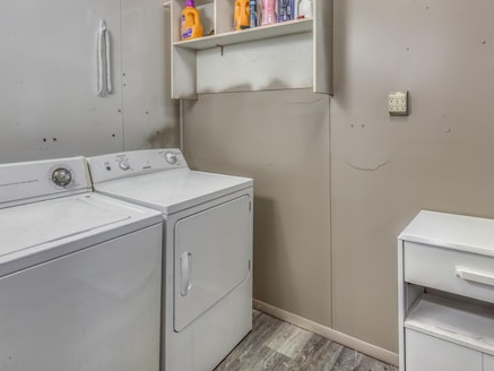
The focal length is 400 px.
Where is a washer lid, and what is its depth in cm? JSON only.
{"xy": [24, 226], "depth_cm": 126.0}
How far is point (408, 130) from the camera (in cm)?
164.2
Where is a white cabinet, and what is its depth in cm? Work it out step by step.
Position in the image: (260, 35)
Opposite edges: (172, 45), (331, 15)
Span in pixels = sqrt((331 - 172)**2 + (45 - 15)**2) = 162 px
True span ~ 77.2 cm
Distance from the camera = focal length * true span / span in pixels = 400 * 77.2 / 162 = 190.6 cm
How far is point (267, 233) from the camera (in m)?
2.06
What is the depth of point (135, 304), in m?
1.32
